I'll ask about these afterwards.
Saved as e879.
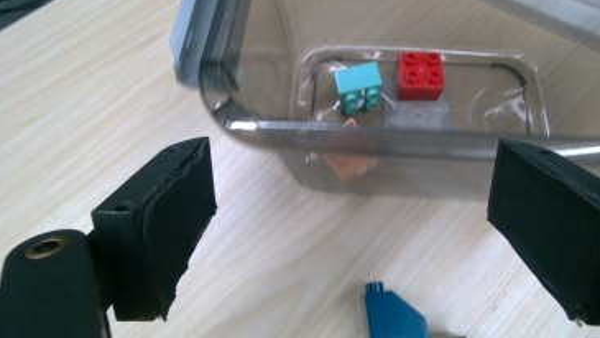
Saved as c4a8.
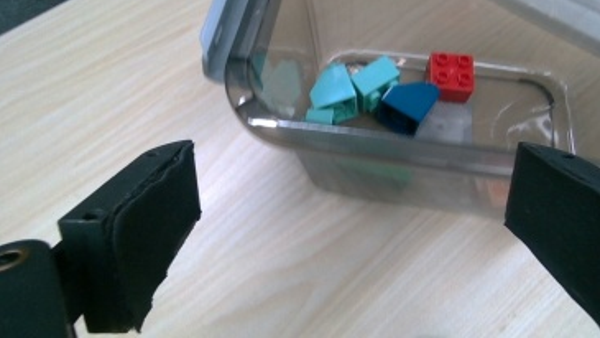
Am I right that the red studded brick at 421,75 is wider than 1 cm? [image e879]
yes
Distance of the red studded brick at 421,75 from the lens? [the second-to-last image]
approx. 26.8 cm
